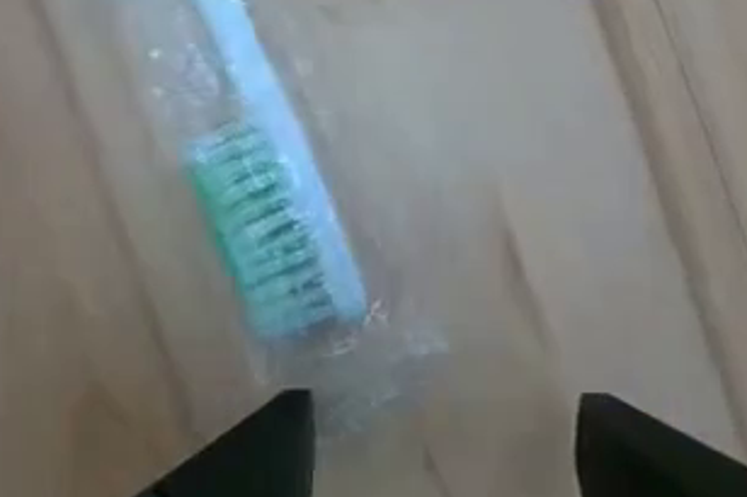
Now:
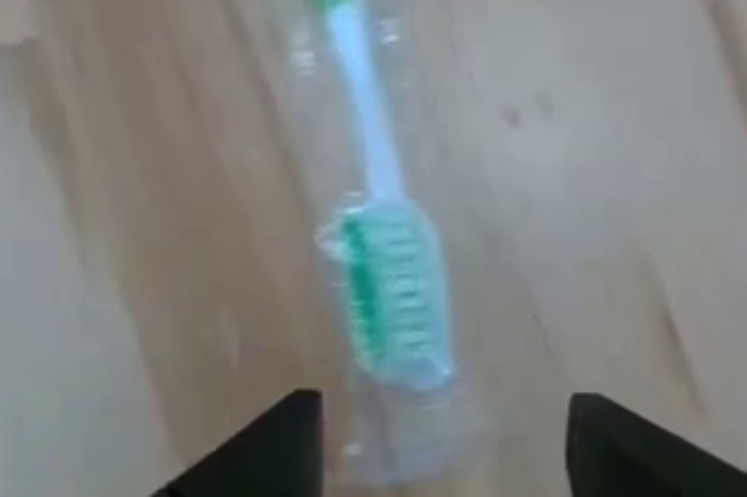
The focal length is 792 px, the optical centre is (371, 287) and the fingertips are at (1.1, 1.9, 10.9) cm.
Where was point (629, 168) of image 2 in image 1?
[468, 78]
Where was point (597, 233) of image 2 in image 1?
[434, 154]
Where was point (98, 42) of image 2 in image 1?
out of view
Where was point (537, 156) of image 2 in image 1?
[362, 61]
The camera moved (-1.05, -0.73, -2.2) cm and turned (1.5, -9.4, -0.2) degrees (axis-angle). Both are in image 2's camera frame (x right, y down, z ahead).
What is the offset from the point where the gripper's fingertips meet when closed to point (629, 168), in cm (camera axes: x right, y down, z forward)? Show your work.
Same point in image 1: (468, 78)
Lens distortion: small
Without the rotation = (468, 78) rotated by (-1.5, 9.4, 0.2) degrees = (603, 94)
Parallax in y = 94 - 168 = -74 px
Pixels from centre = 94 - 287 = -193 px
Depth = (focal length × move down - pixels from centre × move ahead) / parallax = (792 × (-0.73) - (-193) × (-2.2)) / (-74) = (-578.16 - 424.6) / (-74) = -1002.76 / (-74) = 13.6 cm
Right of the camera = (x - centre x) × depth / focal length = (629 - 371) × 13.6 / 792 = 4.4 cm
Down from the camera = (y - centre y) × depth / focal length = (168 - 287) × 13.6 / 792 = -2.0 cm
From the fingertips = (right, down, depth) - fingertips = (4.4, -2.0, 13.6) - (1.1, 1.9, 10.9) = (3.3, -3.9, 2.7) cm
Between the fingers? no
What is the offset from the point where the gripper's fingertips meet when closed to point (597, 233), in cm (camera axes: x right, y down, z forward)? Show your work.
Same point in image 1: (434, 154)
Lens distortion: small
Without the rotation = (434, 154) rotated by (-1.5, 9.4, 0.2) degrees = (568, 172)
Parallax in y = 172 - 233 = -61 px
Pixels from centre = 172 - 287 = -115 px
Depth = (focal length × move down - pixels from centre × move ahead) / parallax = (792 × (-0.73) - (-115) × (-2.2)) / (-61) = (-578.16 - 253) / (-61) = -831.16 / (-61) = 13.6 cm
Right of the camera = (x - centre x) × depth / focal length = (597 - 371) × 13.6 / 792 = 3.9 cm
Down from the camera = (y - centre y) × depth / focal length = (233 - 287) × 13.6 / 792 = -0.9 cm
From the fingertips = (right, down, depth) - fingertips = (3.9, -0.9, 13.6) - (1.1, 1.9, 10.9) = (2.8, -2.8, 2.7) cm
Between the fingers? no
